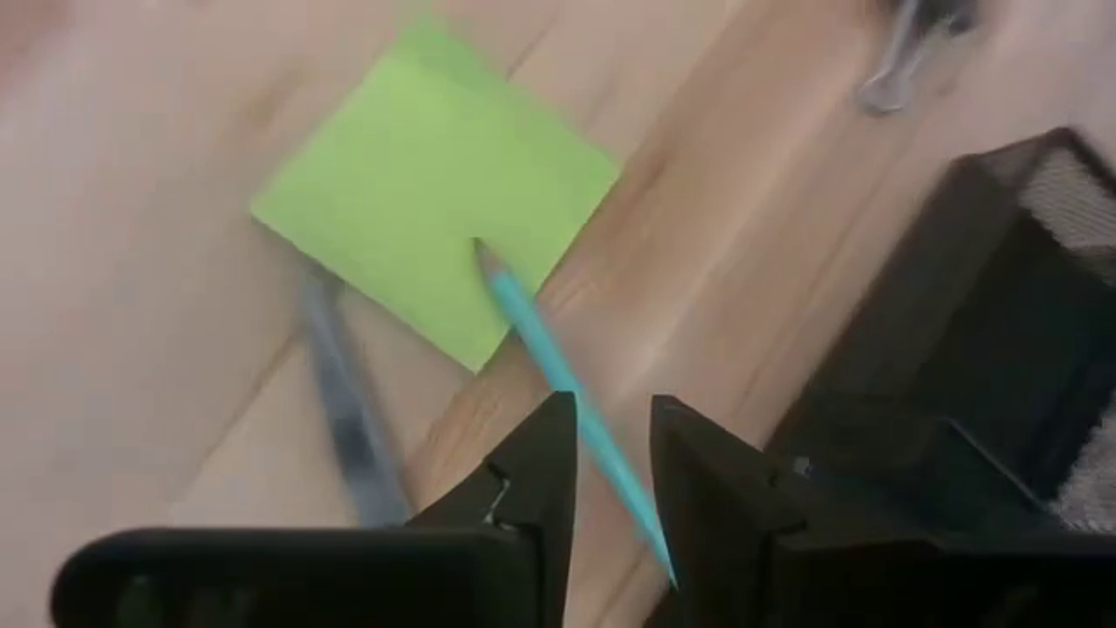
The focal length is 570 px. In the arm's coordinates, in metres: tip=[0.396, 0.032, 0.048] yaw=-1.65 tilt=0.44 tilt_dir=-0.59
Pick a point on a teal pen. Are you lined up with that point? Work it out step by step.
Teal pen: at (558, 377)
Spot straight below the gripper: (551, 384)
Error right in the picture ≈ 0.002 m
Error up in the picture ≈ 0.002 m
Picture right, in the arm's axes = (cos(yaw), sin(yaw)) = (cos(-1.65), sin(-1.65)) = (-0.079, -0.997)
Picture up, in the arm's axes = (-sin(yaw), cos(yaw)) = (0.997, -0.079)
Move = error right · picture right + error up · picture up = 0.002 · (-0.079, -0.997) + 0.002 · (0.997, -0.079) = (0.002, -0.002) m
New position = tip + move = (0.396, 0.032) + (0.002, -0.002) = (0.398, 0.030) m
Length of the move = √(0.002² + (-0.002)²) = 0.003 m
Lined up (within 0.02 m)? 0.003 < 0.02, so yes
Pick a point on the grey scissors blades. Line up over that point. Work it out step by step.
Grey scissors blades: at (340, 419)
Spot straight below the gripper: (551, 384)
Error right in the picture ≈ -0.058 m
Error up in the picture ≈ -0.009 m
Picture right, in the arm's axes = (cos(yaw), sin(yaw)) = (cos(-1.65), sin(-1.65)) = (-0.079, -0.997)
Picture up, in the arm's axes = (-sin(yaw), cos(yaw)) = (0.997, -0.079)
Move = error right · picture right + error up · picture up = -0.058 · (-0.079, -0.997) + (-0.009) · (0.997, -0.079) = (-0.004, 0.059) m
New position = tip + move = (0.396, 0.032) + (-0.004, 0.059) = (0.392, 0.091) m
Length of the move = √((-0.004)² + 0.059²) = 0.059 m
Lined up to begin with (within 0.02 m)? 0.059 ≥ 0.02, so no
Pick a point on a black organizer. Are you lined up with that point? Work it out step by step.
Black organizer: at (977, 349)
Spot straight below the gripper: (551, 384)
Error right in the picture ≈ 0.157 m
Error up in the picture ≈ 0.008 m
Picture right, in the arm's axes = (cos(yaw), sin(yaw)) = (cos(-1.65), sin(-1.65)) = (-0.079, -0.997)
Picture up, in the arm's axes = (-sin(yaw), cos(yaw)) = (0.997, -0.079)
Move = error right · picture right + error up · picture up = 0.157 · (-0.079, -0.997) + 0.008 · (0.997, -0.079) = (-0.004, -0.157) m
New position = tip + move = (0.396, 0.032) + (-0.004, -0.157) = (0.392, -0.125) m
Length of the move = √((-0.004)² + (-0.157)²) = 0.157 m
Lined up (within 0.02 m)? 0.157 ≥ 0.02, so no
